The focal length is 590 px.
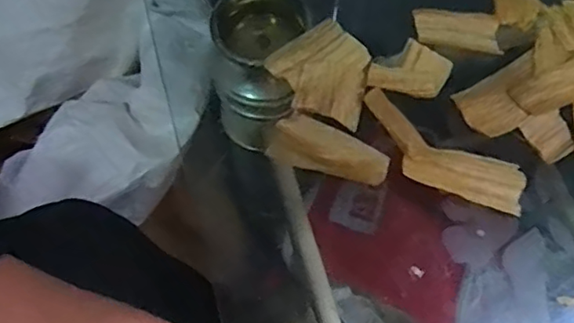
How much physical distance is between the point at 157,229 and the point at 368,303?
23.3 centimetres

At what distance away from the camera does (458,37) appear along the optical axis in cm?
40.7

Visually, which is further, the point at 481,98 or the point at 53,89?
the point at 53,89

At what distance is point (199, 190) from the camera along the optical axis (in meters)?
0.61

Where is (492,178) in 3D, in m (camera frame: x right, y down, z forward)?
(0.125, 0.010, 0.361)

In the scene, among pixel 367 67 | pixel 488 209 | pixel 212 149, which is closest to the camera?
pixel 488 209

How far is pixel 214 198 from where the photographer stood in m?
0.63

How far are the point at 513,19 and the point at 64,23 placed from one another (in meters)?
0.40

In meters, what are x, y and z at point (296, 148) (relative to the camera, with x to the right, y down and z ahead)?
(0.006, -0.008, 0.373)

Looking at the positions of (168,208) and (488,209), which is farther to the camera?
(168,208)

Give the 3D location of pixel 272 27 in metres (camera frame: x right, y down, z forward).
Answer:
(-0.011, -0.101, 0.448)

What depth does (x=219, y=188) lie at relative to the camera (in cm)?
62.2

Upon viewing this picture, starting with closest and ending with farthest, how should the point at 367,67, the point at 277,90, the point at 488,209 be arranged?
the point at 488,209 < the point at 367,67 < the point at 277,90

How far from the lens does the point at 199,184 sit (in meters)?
0.61

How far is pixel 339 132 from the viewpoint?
379 millimetres

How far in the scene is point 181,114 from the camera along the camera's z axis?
495mm

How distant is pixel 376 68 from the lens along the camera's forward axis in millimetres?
394

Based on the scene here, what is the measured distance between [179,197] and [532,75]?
14.27 inches

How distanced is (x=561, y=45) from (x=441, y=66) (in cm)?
8.2

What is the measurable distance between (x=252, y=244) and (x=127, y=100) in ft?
0.76

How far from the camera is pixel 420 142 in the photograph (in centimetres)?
36.7

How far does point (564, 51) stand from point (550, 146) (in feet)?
0.24

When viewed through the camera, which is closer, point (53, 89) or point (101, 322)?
point (101, 322)
